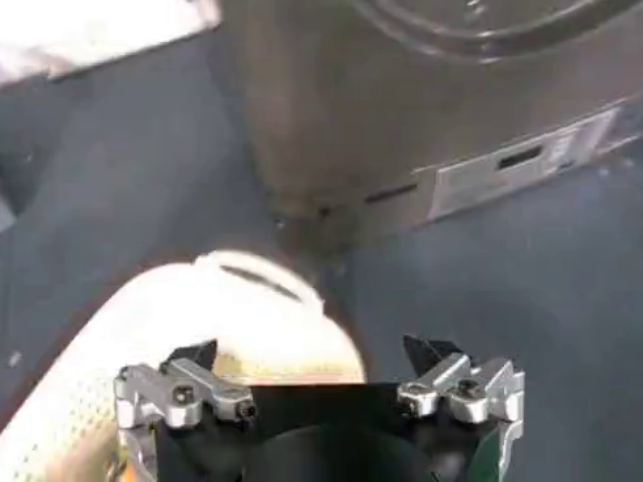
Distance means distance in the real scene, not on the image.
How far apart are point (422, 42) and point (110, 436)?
51.8cm

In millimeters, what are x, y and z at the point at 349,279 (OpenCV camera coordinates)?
(41, 60, 670)

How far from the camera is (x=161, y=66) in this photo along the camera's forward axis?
1.09 metres

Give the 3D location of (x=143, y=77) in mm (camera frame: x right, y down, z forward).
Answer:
(-448, -409, 1061)

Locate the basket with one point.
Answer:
(228,315)

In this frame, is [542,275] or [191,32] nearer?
[542,275]

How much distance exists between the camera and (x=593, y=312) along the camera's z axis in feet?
1.97

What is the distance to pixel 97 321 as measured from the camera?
425 millimetres

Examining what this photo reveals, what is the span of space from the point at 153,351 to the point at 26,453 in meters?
0.14

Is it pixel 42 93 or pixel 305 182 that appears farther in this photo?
pixel 42 93

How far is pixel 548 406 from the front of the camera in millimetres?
536

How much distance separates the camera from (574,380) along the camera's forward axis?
552 millimetres

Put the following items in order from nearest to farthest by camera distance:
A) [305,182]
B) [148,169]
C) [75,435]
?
[75,435], [305,182], [148,169]

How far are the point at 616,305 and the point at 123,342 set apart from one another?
0.63 m

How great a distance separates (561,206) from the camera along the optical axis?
2.333 ft

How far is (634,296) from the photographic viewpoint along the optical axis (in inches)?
24.05

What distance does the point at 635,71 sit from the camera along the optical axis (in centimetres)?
61.9

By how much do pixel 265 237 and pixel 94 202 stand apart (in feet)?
1.20
